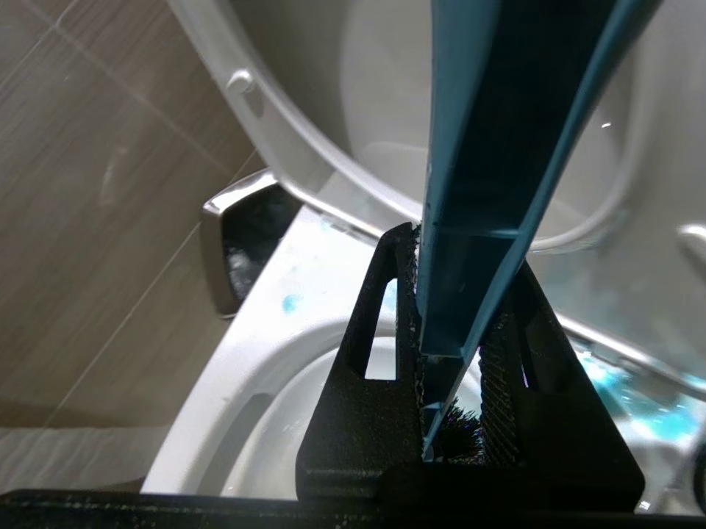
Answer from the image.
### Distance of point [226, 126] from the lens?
Around 74.4 centimeters.

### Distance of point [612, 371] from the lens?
Around 33.7 centimeters.

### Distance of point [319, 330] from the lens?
Around 46.7 centimeters.

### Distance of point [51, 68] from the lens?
Around 56.1 centimeters.

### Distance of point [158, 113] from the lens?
Around 66.6 centimeters.

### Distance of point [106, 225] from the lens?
Around 67.7 centimeters.

